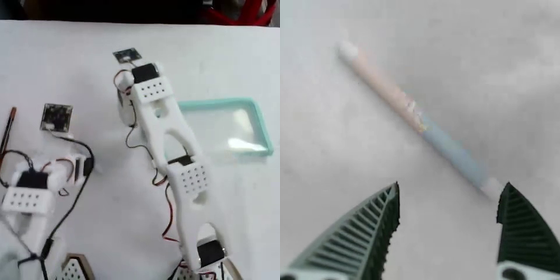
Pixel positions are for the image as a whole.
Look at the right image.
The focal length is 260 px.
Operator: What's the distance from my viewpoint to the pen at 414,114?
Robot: 181 mm.
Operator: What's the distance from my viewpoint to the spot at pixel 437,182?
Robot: 176 mm.
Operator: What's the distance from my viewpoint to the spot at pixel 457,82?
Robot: 187 mm.
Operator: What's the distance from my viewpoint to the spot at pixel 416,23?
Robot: 197 mm.
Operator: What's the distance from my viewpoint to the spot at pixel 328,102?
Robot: 188 mm.
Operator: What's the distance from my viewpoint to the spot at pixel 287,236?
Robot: 172 mm.
